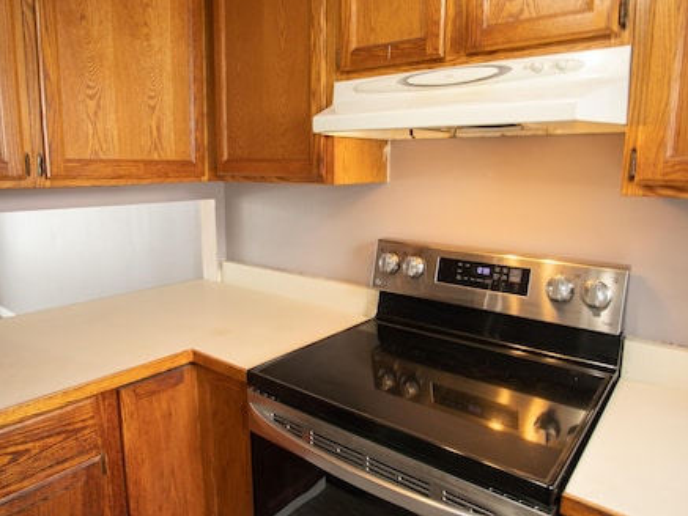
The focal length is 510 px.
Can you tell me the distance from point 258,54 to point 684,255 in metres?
1.34

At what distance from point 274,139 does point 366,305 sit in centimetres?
65

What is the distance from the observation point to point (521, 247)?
4.82 ft

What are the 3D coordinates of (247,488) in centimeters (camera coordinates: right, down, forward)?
(-27, 63, 142)

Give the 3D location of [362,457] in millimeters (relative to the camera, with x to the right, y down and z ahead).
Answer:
(39, 417, 1080)

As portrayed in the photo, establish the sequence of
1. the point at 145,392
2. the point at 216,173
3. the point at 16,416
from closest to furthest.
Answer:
the point at 16,416
the point at 145,392
the point at 216,173

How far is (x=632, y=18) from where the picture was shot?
39.4 inches

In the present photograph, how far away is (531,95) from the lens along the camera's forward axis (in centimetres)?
107

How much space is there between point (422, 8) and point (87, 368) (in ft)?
4.18

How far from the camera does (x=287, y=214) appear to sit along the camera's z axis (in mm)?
2057

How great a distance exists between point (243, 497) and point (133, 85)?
1.30m

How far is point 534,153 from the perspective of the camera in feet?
4.63

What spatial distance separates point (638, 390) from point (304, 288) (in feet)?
3.79

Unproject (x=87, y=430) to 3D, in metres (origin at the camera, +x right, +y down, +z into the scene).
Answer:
(-0.65, 0.43, 1.29)

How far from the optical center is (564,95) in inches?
41.1

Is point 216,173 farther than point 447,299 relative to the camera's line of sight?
Yes

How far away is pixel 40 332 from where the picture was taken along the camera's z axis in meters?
1.63

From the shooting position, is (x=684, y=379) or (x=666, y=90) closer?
(x=666, y=90)

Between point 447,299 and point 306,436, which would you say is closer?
point 306,436

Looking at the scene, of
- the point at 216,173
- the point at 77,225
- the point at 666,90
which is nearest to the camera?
the point at 666,90

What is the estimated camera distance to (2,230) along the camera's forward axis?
341cm

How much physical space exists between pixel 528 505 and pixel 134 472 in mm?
1038

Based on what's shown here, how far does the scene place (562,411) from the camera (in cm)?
111
